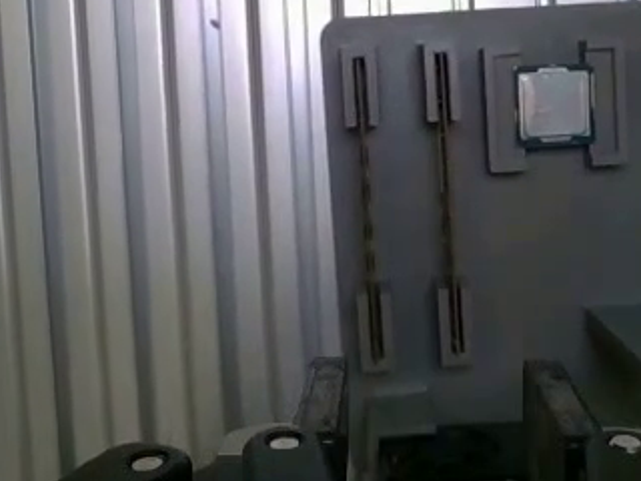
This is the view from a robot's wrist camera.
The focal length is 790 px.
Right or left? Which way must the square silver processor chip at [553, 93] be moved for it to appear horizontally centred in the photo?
left
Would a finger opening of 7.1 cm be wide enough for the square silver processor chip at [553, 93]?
yep
